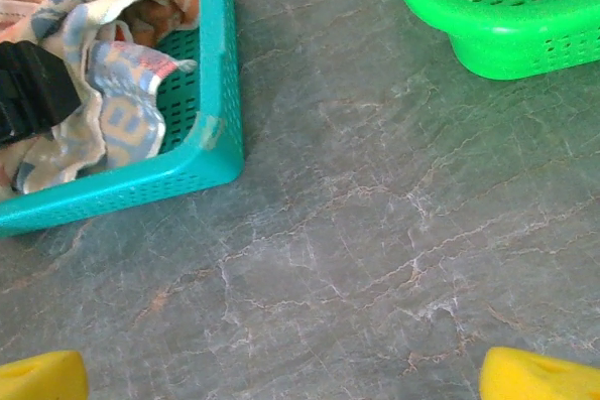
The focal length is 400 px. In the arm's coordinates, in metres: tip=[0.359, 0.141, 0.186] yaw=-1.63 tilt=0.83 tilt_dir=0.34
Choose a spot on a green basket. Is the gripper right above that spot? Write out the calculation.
Green basket: at (509, 41)
Where the gripper would land: (388, 349)
Offset right in the picture ≈ 0.075 m
Offset up in the picture ≈ 0.130 m
Picture right, in the arm's axes = (cos(yaw), sin(yaw)) = (cos(-1.63), sin(-1.63)) = (-0.059, -0.998)
Picture up, in the arm's axes = (-sin(yaw), cos(yaw)) = (0.998, -0.059)
Move = offset right × picture right + offset up × picture up = 0.075 × (-0.059, -0.998) + 0.130 × (0.998, -0.059) = (0.125, -0.083) m
Target = tip + move = (0.359, 0.141) + (0.125, -0.083) = (0.484, 0.058) m
Length of the move = √(0.125² + (-0.083)²) = 0.150 m
Lined up (within 0.02 m)? 0.150 ≥ 0.02, so no
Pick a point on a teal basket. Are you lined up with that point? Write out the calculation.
Teal basket: at (219, 102)
Where the gripper would land: (388, 349)
Offset right in the picture ≈ -0.061 m
Offset up in the picture ≈ 0.125 m
Picture right, in the arm's axes = (cos(yaw), sin(yaw)) = (cos(-1.63), sin(-1.63)) = (-0.059, -0.998)
Picture up, in the arm's axes = (-sin(yaw), cos(yaw)) = (0.998, -0.059)
Move = offset right × picture right + offset up × picture up = -0.061 × (-0.059, -0.998) + 0.125 × (0.998, -0.059) = (0.128, 0.054) m
Target = tip + move = (0.359, 0.141) + (0.128, 0.054) = (0.487, 0.195) m
Length of the move = √(0.128² + 0.054²) = 0.139 m
Lined up (within 0.02 m)? 0.139 ≥ 0.02, so no
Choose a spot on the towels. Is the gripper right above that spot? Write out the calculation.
Towels: at (121, 117)
Where the gripper would land: (388, 349)
Offset right in the picture ≈ -0.192 m
Offset up in the picture ≈ 0.179 m
Picture right, in the arm's axes = (cos(yaw), sin(yaw)) = (cos(-1.63), sin(-1.63)) = (-0.059, -0.998)
Picture up, in the arm's axes = (-sin(yaw), cos(yaw)) = (0.998, -0.059)
Move = offset right × picture right + offset up × picture up = -0.192 × (-0.059, -0.998) + 0.179 × (0.998, -0.059) = (0.190, 0.181) m
Target = tip + move = (0.359, 0.141) + (0.190, 0.181) = (0.549, 0.322) m
Length of the move = √(0.190² + 0.181²) = 0.262 m
Lined up (within 0.02 m)? 0.262 ≥ 0.02, so no
